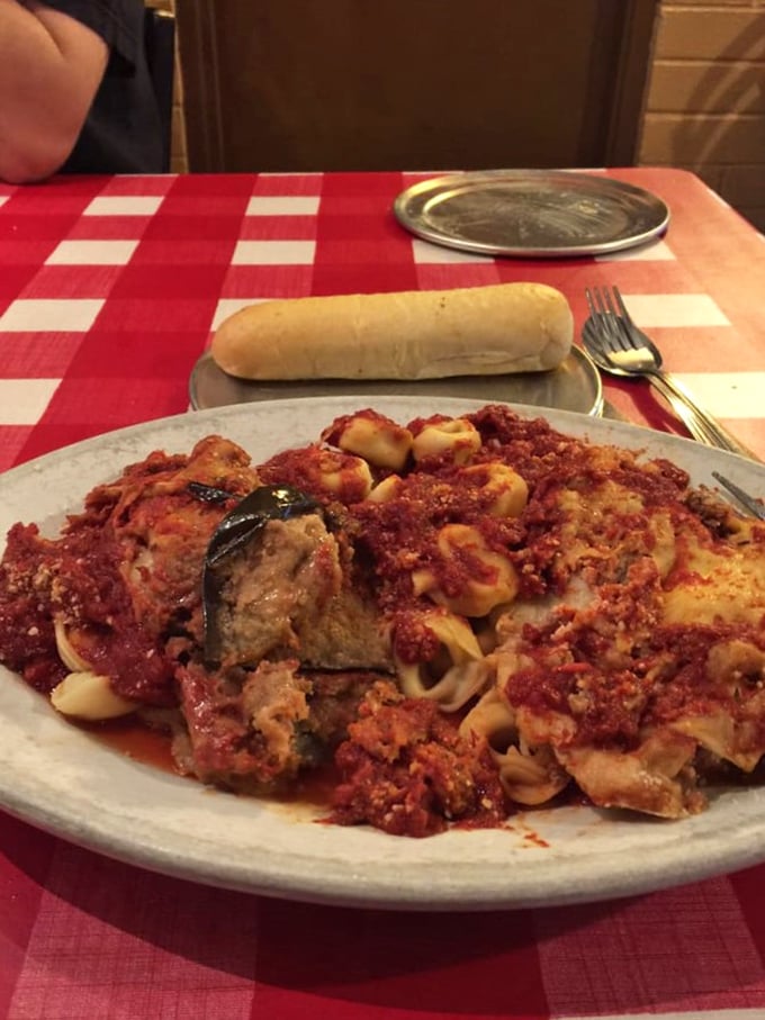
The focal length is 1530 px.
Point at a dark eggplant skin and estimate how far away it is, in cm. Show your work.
Position in the image: (240, 536)
Edges: (206, 662), (278, 485)
Span in the image = sqrt((278 - 206)^2 + (662 - 485)^2) = 191 px
Real span ≈ 6.2 cm
Distance from the camera = focal length * real span / span in the image = 1530 * 6.2 / 191 = 49.7 cm
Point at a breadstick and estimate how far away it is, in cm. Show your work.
Position in the image: (397, 334)
Edges: (212, 348), (573, 324)
Span in the image = sqrt((573 - 212)^2 + (348 - 324)^2) = 362 px
Real span ≈ 16.9 cm
Distance from the camera = focal length * real span / span in the image = 1530 * 16.9 / 362 = 71.4 cm
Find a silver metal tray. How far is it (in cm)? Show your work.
Position in the image: (486, 388)
Edges: (189, 388), (601, 388)
Span in the image = 601 - 189 = 412 px
Real span ≈ 19.2 cm
Distance from the camera = focal length * real span / span in the image = 1530 * 19.2 / 412 = 71.3 cm
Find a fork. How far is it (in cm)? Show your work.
Position in the image: (645, 361)
Edges: (586, 289), (750, 458)
Span in the image = sqrt((750 - 586)^2 + (458 - 289)^2) = 235 px
Real span ≈ 11.4 cm
Distance from the camera = focal length * real span / span in the image = 1530 * 11.4 / 235 = 74.2 cm
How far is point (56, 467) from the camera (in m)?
0.580
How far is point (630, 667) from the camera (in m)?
0.486
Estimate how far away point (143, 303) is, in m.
0.805
